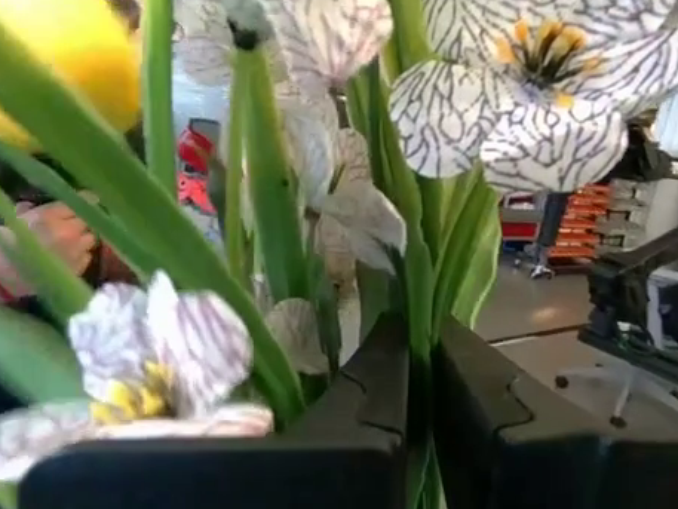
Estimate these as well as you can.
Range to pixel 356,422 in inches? 2.4 in
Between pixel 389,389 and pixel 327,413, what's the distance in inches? 0.4 in
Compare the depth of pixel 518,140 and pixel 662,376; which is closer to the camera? Pixel 518,140
